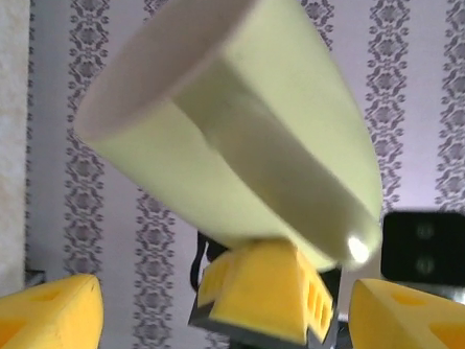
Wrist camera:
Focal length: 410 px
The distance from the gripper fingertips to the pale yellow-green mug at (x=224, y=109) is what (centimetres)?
4.4

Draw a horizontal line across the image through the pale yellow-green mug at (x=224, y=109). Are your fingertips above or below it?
below

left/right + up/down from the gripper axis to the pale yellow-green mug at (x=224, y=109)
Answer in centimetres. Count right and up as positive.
-0.1, 3.6

